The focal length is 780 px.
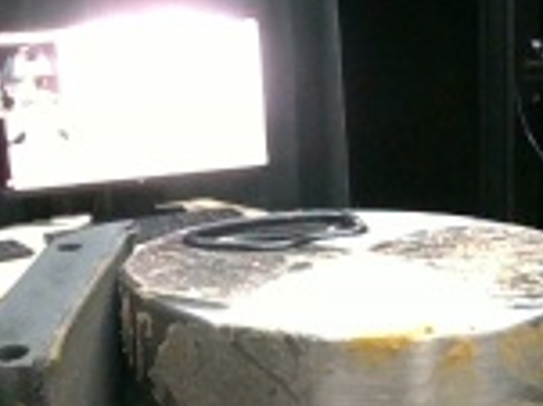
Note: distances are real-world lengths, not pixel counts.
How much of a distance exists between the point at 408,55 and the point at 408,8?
8.2cm

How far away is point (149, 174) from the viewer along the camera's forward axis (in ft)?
5.780

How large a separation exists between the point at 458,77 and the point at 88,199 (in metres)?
0.864

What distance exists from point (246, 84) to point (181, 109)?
165 millimetres

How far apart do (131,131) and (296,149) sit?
0.505 m

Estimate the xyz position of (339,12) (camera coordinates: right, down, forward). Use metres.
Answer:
(0.131, -0.364, 1.517)

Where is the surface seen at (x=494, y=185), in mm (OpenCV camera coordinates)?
(386, -30, 1354)

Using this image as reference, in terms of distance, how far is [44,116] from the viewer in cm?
164.1

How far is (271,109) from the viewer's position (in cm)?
203.9

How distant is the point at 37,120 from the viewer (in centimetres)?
163.3

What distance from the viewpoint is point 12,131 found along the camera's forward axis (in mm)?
1609

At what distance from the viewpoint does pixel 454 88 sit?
1.389 metres

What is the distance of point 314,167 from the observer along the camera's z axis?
2078 mm

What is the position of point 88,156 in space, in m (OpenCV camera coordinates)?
(-0.396, -0.099, 1.695)

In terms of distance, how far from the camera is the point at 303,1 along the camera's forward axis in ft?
6.890

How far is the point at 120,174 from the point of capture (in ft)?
5.677
